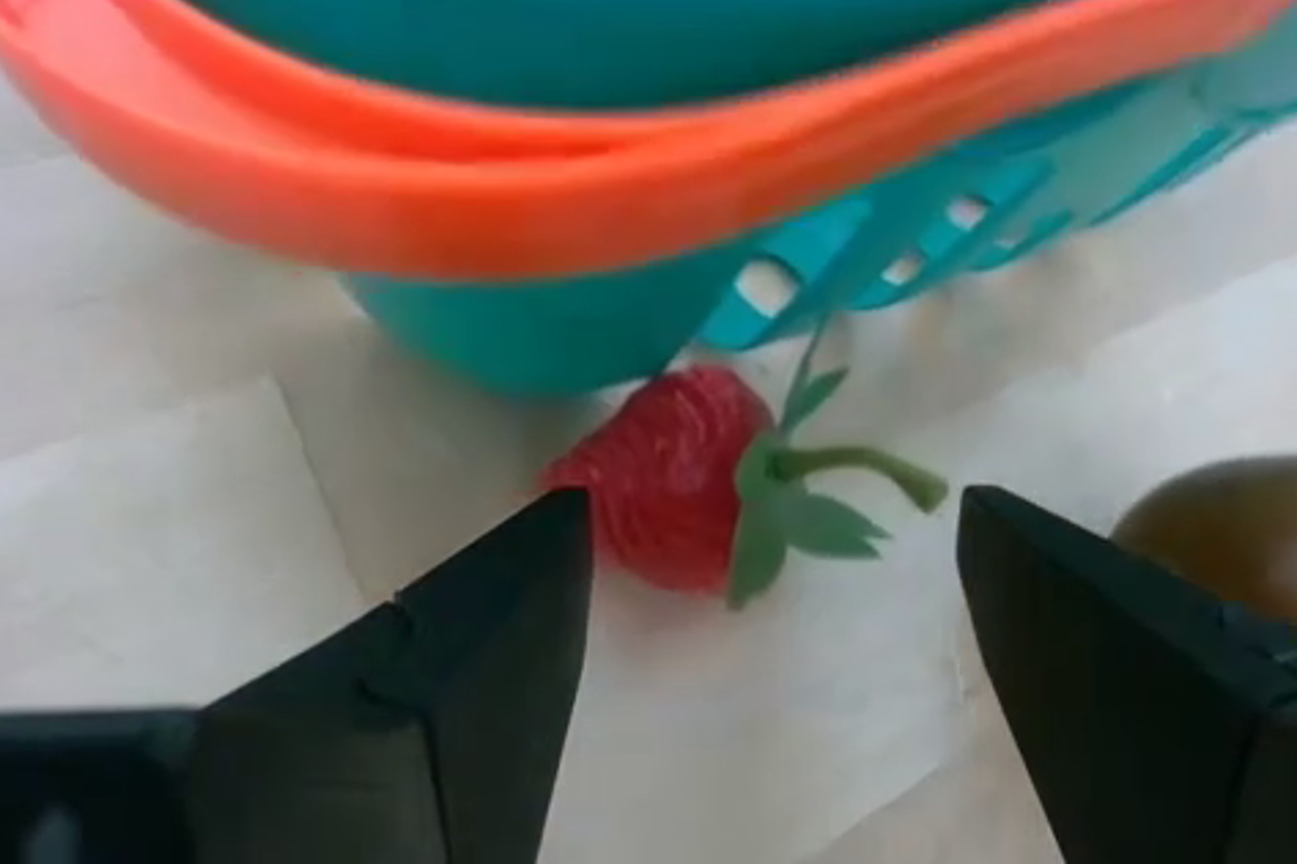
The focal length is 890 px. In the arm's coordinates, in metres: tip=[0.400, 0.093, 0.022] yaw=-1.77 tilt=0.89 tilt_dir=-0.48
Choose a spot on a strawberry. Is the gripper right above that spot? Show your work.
Strawberry: pixel (662, 473)
Going straight down, the gripper lands at: (736, 571)
Gap right in the picture ≈ -0.014 m
Gap up in the picture ≈ 0.009 m
Picture right, in the arm's axes = (cos(yaw), sin(yaw)) = (cos(-1.77), sin(-1.77)) = (-0.198, -0.980)
Picture up, in the arm's axes = (-sin(yaw), cos(yaw)) = (0.980, -0.198)
Move = gap right · picture right + gap up · picture up = -0.014 · (-0.198, -0.980) + 0.009 · (0.980, -0.198) = (0.012, 0.012) m
Target = tip + move = (0.400, 0.093) + (0.012, 0.012) = (0.412, 0.105) m
Distance to move = √(0.012² + 0.012²) = 0.017 m
Lined up (within 0.02 m)? 0.017 < 0.02, so yes
